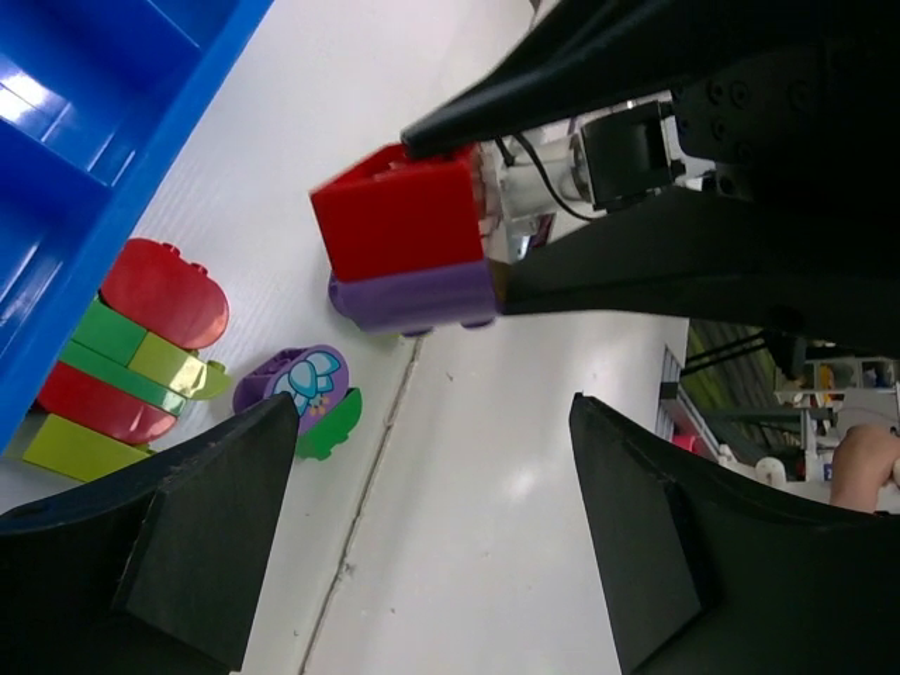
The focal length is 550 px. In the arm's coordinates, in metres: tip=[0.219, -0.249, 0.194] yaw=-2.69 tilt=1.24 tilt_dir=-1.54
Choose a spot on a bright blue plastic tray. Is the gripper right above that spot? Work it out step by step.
Bright blue plastic tray: pixel (110, 80)
Spot straight below the gripper: (172, 420)
Gap right in the image ≈ -0.035 m
Gap up in the image ≈ 0.165 m
Image right, in the arm's axes = (cos(yaw), sin(yaw)) = (cos(-2.69), sin(-2.69)) = (-0.900, -0.436)
Image up, in the arm's axes = (-sin(yaw), cos(yaw)) = (0.436, -0.900)
Move = gap right × image right + gap up × image up = -0.035 × (-0.900, -0.436) + 0.165 × (0.436, -0.900) = (0.103, -0.133) m
New position = tip + move = (0.219, -0.249) + (0.103, -0.133) = (0.322, -0.382) m
Distance to move = √(0.103² + (-0.133)²) = 0.168 m
Lined up (within 0.02 m)? 0.168 ≥ 0.02, so no
